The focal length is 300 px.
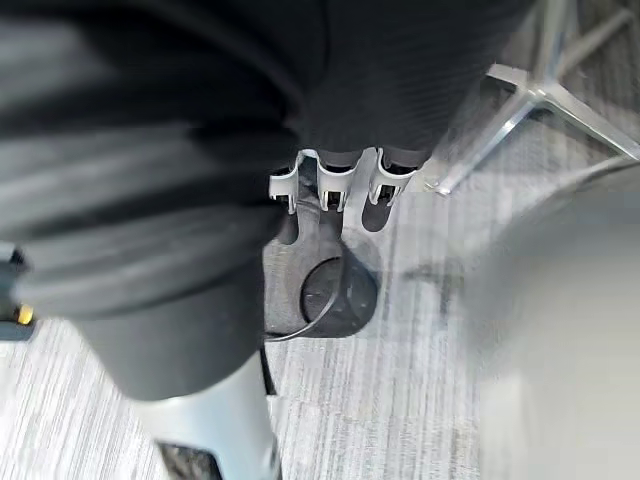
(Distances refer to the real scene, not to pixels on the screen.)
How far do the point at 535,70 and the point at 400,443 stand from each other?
65.6 cm

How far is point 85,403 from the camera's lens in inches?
37.46

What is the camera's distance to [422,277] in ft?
1.901

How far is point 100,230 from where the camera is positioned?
1.78 inches

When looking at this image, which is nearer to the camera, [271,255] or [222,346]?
[222,346]

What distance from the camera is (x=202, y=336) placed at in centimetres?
5.6

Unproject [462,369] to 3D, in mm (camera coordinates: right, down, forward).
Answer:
(254, 196, 510)

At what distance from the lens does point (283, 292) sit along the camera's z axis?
0.713 m

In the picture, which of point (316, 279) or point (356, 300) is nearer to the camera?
point (356, 300)

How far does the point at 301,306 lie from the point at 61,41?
2.174 feet

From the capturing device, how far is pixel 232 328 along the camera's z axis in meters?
0.060

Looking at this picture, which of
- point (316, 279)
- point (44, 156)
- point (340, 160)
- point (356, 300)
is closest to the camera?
point (44, 156)

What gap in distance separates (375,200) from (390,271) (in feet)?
1.576

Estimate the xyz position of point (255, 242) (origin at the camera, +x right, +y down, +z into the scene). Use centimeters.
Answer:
(-1.1, -0.2, 6.0)

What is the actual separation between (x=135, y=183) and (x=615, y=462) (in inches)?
9.27

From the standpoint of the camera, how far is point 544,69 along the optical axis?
46.7 cm

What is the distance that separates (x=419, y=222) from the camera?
2.002ft

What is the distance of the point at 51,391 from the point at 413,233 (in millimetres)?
1317

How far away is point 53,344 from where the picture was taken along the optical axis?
1137 millimetres

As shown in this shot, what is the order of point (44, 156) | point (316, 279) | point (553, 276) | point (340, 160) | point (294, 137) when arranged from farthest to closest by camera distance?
point (316, 279) → point (553, 276) → point (340, 160) → point (294, 137) → point (44, 156)

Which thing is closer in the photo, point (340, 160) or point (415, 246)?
point (340, 160)

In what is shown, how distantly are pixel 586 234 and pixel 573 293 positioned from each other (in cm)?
3.5

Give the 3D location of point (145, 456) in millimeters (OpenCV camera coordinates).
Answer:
(-426, 526, 781)
